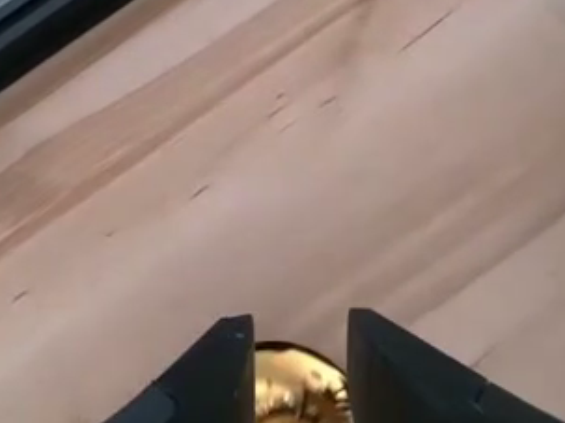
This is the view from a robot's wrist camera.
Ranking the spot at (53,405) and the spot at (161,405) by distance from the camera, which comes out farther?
The spot at (53,405) is the more distant one.
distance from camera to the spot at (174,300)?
Close to 21 centimeters.
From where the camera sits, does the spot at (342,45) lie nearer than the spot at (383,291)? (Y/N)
N
